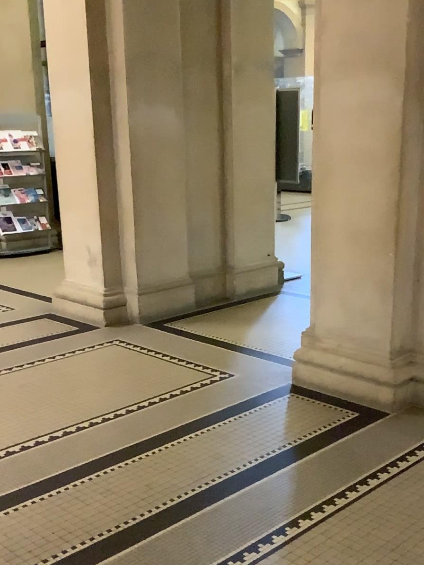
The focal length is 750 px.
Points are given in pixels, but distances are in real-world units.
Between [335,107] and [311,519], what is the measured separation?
2.23 meters

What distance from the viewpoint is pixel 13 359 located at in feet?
16.3

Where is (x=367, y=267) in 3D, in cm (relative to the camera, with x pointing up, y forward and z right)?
(8, 410, 85)

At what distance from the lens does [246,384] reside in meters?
4.50

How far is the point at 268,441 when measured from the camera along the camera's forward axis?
369 centimetres

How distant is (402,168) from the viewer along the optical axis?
156 inches

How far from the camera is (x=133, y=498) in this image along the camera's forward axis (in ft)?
10.3

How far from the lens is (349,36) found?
389cm

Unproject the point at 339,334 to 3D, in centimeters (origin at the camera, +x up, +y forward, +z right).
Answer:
(-30, 428, 73)

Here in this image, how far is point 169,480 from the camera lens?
3308 millimetres

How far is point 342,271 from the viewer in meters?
4.21

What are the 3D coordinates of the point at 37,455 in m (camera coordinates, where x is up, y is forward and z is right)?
(-0.82, 3.58, -0.83)

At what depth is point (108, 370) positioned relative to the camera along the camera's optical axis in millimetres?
4775
